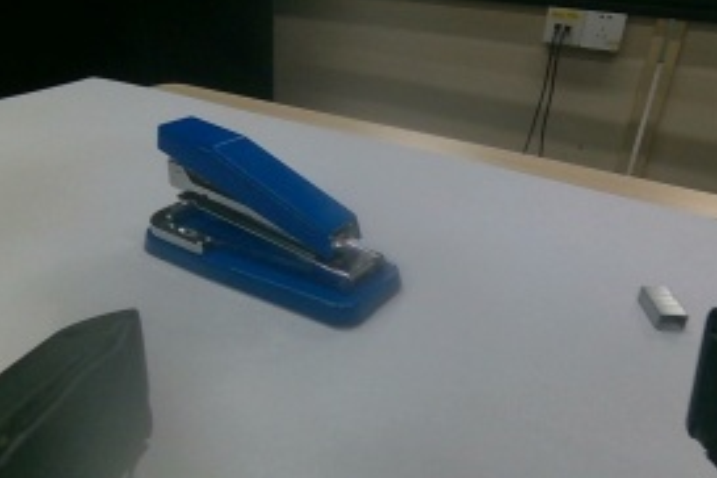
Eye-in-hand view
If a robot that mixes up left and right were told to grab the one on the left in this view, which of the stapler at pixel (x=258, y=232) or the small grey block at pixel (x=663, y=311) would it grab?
the small grey block
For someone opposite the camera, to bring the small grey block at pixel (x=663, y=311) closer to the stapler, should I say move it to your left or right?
right
